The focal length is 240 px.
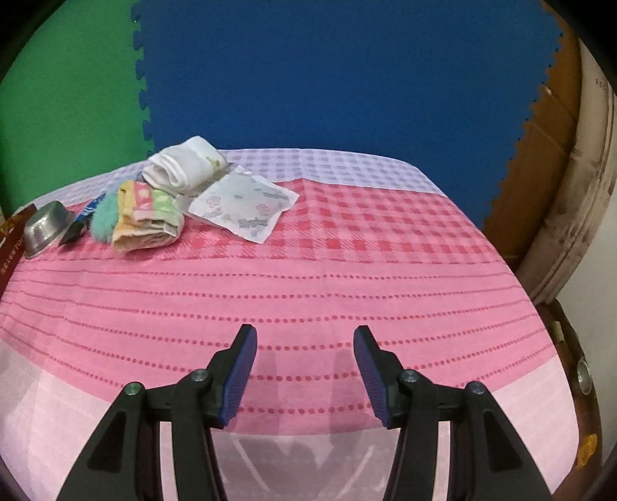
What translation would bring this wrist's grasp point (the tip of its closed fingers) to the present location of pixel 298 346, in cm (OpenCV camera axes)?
(-0.4, 1.6, 1.8)

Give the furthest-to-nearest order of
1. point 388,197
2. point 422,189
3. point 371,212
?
point 422,189
point 388,197
point 371,212

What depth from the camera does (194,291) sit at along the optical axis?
6.81 inches

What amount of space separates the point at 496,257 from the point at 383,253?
170mm

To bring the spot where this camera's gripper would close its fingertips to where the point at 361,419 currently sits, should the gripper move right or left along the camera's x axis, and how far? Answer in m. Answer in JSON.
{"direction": "right", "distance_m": 0.033}

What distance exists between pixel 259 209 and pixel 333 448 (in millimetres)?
221

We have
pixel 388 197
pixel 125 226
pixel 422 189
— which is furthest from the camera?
pixel 422 189

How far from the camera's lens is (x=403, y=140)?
16.68 inches

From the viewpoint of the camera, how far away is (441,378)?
13.1 cm

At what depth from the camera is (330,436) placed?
10.7 cm

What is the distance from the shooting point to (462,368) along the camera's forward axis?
0.135 m

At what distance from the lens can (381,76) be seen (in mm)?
331

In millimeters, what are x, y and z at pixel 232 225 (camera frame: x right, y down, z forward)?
(-69, -39, 221)

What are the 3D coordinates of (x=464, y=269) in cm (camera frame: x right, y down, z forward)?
(17.0, 0.3, 20.9)

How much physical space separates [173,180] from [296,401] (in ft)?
0.789

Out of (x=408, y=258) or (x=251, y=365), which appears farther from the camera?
(x=408, y=258)

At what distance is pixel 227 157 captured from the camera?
0.376 m

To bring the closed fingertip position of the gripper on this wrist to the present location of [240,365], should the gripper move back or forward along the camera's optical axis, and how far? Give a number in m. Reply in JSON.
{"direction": "back", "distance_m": 0.042}

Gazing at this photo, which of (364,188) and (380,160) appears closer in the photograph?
(364,188)

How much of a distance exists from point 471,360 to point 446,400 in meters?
0.110

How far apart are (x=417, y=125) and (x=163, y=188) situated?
488mm

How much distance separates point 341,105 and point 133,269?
436 mm

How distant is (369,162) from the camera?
399mm

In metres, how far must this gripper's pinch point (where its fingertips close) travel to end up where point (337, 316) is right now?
0.043

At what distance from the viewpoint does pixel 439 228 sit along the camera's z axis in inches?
10.18

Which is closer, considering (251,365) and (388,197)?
(251,365)

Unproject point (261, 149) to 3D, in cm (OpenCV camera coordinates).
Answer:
(-7.9, -22.2, 40.8)
